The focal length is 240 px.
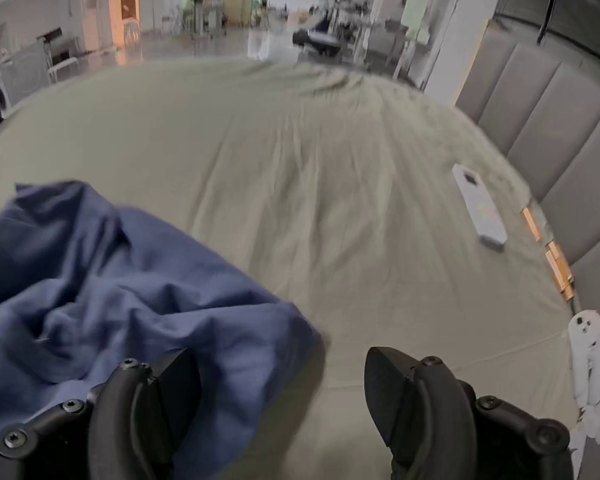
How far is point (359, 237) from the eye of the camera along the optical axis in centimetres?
20.4

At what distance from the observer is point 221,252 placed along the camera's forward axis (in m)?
0.17

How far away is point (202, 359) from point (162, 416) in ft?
0.23

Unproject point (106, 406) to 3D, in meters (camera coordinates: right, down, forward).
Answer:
(-0.074, 0.065, 0.054)

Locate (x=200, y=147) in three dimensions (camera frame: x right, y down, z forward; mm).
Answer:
(-113, -108, 244)

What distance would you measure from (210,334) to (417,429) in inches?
5.50

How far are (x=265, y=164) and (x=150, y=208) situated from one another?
124 mm

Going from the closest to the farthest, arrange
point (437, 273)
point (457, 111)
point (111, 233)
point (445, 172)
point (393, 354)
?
point (393, 354)
point (111, 233)
point (437, 273)
point (445, 172)
point (457, 111)

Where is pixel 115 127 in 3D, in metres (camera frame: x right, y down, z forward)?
(-0.273, -0.175, 0.257)

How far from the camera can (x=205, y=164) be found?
22.8 centimetres

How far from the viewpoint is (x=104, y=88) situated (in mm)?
367

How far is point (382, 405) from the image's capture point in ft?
0.35

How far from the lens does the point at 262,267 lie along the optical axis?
0.559 ft

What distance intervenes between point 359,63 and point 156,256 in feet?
13.12

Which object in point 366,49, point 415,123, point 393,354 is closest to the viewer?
point 393,354

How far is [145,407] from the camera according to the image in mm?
67

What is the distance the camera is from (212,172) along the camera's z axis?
0.22 meters

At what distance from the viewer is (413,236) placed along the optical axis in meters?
0.22

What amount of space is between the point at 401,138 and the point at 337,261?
281 mm

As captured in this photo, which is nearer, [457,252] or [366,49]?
[457,252]

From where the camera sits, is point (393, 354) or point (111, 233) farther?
point (111, 233)

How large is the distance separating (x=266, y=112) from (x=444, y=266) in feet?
1.01

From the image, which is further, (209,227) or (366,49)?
(366,49)
